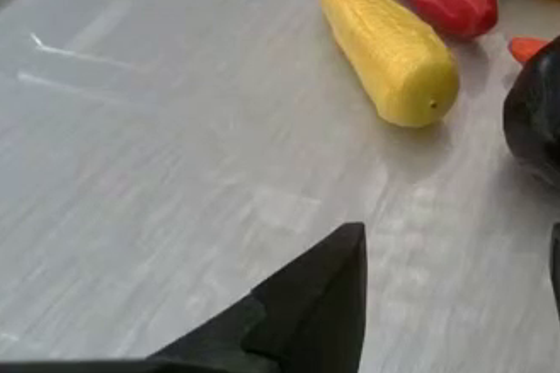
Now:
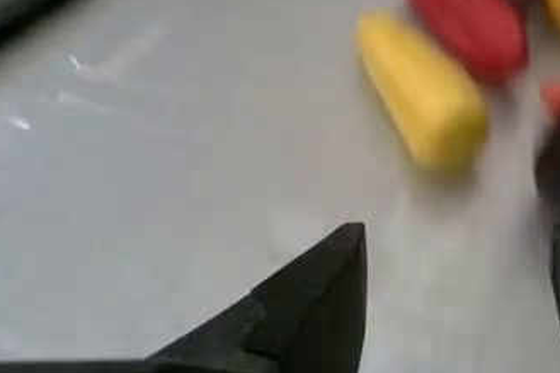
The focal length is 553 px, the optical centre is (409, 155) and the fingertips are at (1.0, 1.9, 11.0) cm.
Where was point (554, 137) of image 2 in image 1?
[523, 90]
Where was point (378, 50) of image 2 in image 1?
[342, 9]
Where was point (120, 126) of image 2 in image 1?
[86, 105]
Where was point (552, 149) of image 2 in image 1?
[521, 102]
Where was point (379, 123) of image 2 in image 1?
[346, 84]
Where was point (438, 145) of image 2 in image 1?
[406, 103]
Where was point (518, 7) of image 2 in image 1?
out of view
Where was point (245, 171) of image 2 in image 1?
[214, 143]
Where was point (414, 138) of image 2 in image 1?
[382, 97]
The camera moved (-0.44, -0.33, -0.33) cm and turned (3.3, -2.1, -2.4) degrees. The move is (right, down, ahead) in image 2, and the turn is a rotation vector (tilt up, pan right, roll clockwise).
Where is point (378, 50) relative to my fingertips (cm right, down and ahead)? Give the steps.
Match in image 1: (342, 9)
Lens distortion: small
With the camera's turn undone = (342, 9) rotated by (-3.3, 2.1, 2.4) degrees = (369, 41)
Shift in x = 369 − 378 = -9 px, too small to triangulate
Depth ≈ 29.9 cm
Right of the camera = (x − centre x) × depth ÷ focal length = (378 − 409) × 29.9 ÷ 553 = -1.7 cm
Down from the camera = (y − centre y) × depth ÷ focal length = (50 − 155) × 29.9 ÷ 553 = -5.7 cm
Offset = (right, down, depth) − fingertips = (-1.7, -5.7, 29.9) − (1.0, 1.9, 11.0) = (-2.7, -7.6, 18.9) cm
Between the fingers? no
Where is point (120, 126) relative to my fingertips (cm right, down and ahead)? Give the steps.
Match in image 1: (86, 105)
Lens distortion: small
With the camera's turn undone = (86, 105) rotated by (-3.3, 2.1, 2.4) degrees = (116, 125)
Shift in x = 116 − 120 = -4 px, too small to triangulate
Depth ≈ 29.0 cm
Right of the camera = (x − centre x) × depth ÷ focal length = (120 − 409) × 29.0 ÷ 553 = -15.2 cm
Down from the camera = (y − centre y) × depth ÷ focal length = (126 − 155) × 29.0 ÷ 553 = -1.5 cm
Offset = (right, down, depth) − fingertips = (-15.2, -1.5, 29.0) − (1.0, 1.9, 11.0) = (-16.2, -3.4, 18.0) cm
Between the fingers? no
